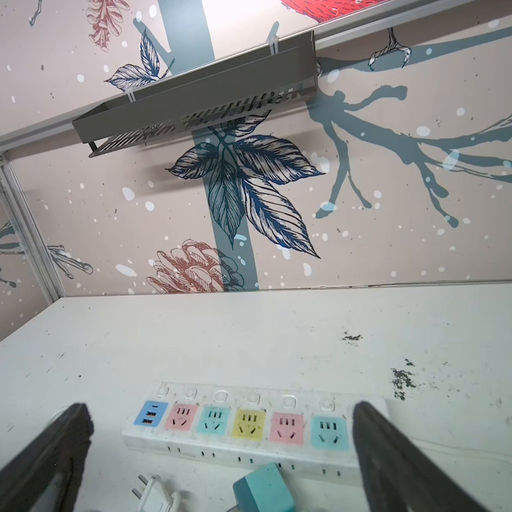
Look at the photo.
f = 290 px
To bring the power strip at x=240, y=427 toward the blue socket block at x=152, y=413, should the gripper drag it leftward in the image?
Yes.

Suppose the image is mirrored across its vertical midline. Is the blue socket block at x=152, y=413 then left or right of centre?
Right.

